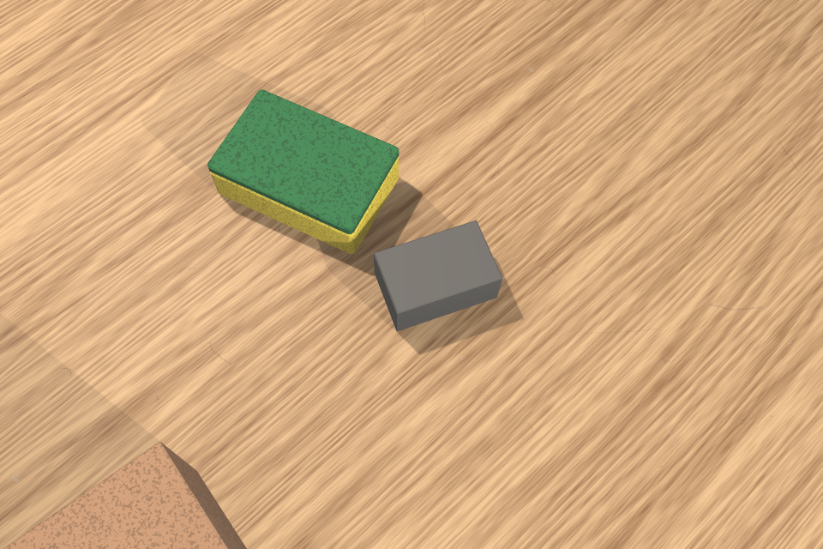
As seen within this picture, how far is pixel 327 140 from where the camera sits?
0.438 m

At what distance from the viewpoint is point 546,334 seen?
42.7 centimetres

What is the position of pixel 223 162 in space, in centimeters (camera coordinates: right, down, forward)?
(-10.2, -6.1, 43.0)

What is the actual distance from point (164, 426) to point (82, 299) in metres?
0.087

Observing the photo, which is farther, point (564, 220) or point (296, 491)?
point (564, 220)

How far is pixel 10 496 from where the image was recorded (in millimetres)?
387

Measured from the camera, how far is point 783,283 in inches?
17.40

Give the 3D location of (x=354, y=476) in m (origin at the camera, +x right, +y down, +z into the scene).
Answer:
(-0.028, 0.100, 0.394)

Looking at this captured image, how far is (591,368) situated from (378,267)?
0.125 m

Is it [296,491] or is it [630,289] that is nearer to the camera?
[296,491]

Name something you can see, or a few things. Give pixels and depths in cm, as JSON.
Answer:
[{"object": "block", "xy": [436, 274], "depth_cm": 41.0}]

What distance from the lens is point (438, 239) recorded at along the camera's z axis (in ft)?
1.371

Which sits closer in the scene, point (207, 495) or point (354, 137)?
point (207, 495)

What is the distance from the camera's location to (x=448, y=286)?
40.7cm

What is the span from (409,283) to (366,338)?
0.134 ft

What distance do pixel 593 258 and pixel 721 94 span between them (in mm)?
145

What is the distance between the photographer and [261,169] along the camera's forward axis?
1.408 ft

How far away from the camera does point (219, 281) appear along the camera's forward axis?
436 millimetres
